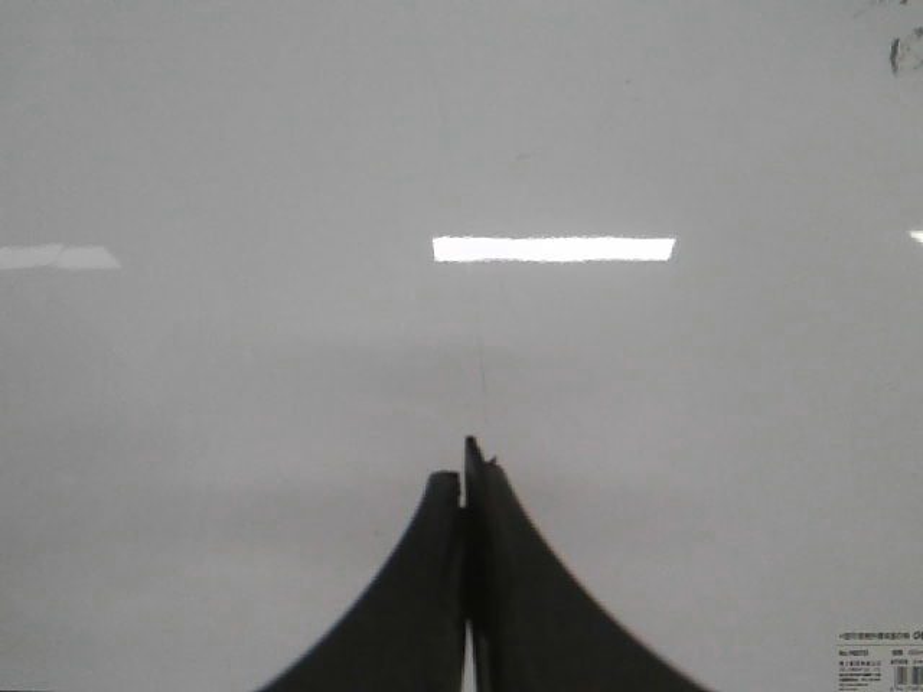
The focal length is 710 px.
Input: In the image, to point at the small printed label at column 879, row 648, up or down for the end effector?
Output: down
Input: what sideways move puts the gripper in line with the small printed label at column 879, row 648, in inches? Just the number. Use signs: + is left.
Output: -7
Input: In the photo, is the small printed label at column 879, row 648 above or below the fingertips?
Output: Below
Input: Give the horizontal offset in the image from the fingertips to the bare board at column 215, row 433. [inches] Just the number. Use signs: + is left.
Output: 5
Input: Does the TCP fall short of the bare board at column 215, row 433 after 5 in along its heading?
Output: Yes
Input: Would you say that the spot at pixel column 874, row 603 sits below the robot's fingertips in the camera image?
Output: Yes
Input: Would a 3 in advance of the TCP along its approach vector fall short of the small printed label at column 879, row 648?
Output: Yes
